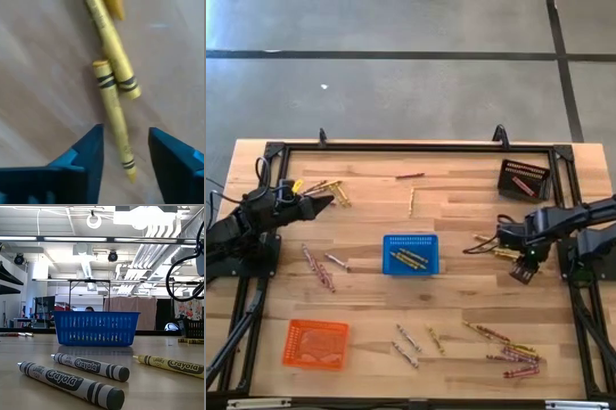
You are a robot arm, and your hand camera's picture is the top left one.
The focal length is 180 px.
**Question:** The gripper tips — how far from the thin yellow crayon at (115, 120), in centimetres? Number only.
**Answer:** 1.2

